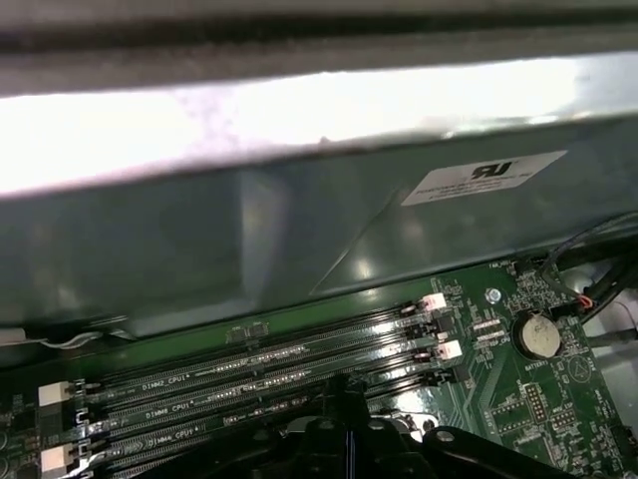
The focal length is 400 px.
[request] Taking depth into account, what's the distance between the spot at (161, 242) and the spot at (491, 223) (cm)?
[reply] 9.4 cm
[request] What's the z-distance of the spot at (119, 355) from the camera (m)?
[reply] 0.156 m
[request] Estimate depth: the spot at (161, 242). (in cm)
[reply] 7.7 cm
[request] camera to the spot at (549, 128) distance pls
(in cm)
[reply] 3.5 cm
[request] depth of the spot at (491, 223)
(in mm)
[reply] 120 mm
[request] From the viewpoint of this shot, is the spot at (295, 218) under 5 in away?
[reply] yes
